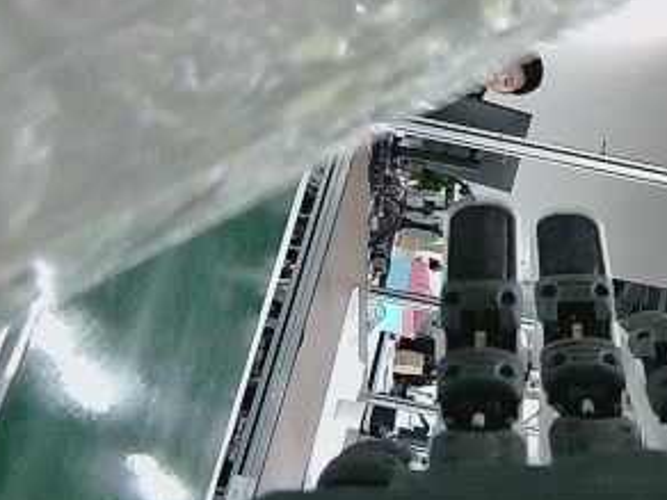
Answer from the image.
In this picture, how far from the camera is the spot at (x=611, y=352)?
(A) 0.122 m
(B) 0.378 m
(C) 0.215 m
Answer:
C
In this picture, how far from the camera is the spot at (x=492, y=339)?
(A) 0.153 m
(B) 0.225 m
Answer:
B
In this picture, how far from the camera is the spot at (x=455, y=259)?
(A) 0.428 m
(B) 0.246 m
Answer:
B
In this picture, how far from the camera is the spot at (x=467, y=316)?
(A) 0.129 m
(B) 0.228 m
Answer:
B
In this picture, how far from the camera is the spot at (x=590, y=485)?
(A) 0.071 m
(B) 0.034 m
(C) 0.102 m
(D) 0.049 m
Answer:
C
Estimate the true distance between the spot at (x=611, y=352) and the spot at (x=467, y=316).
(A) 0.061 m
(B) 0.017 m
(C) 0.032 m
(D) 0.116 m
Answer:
C
